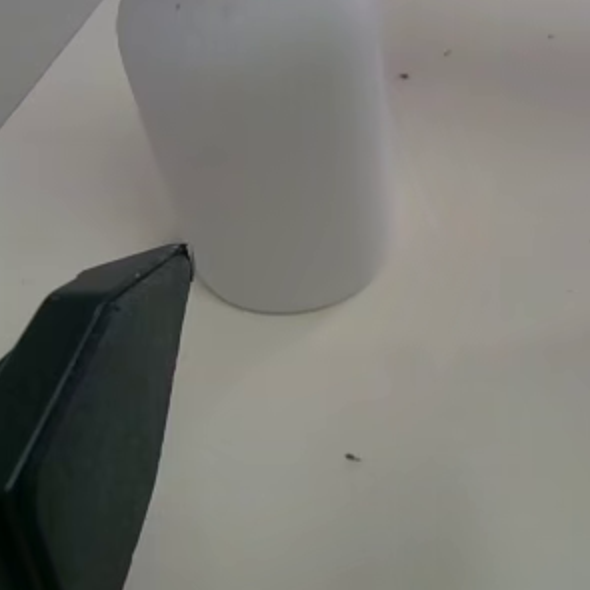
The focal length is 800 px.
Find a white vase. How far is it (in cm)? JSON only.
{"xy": [249, 47], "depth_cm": 20.5}
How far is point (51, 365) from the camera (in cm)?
6.9
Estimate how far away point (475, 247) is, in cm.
28.5
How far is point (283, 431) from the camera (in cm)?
23.7
